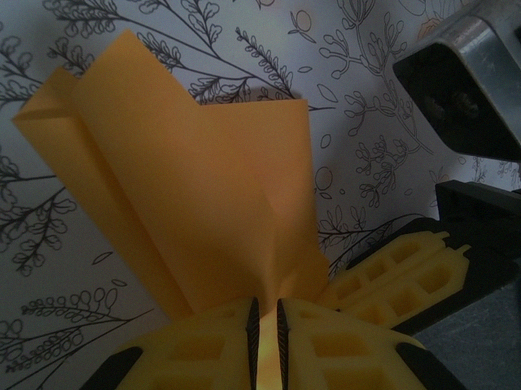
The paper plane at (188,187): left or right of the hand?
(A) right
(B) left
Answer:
(B)
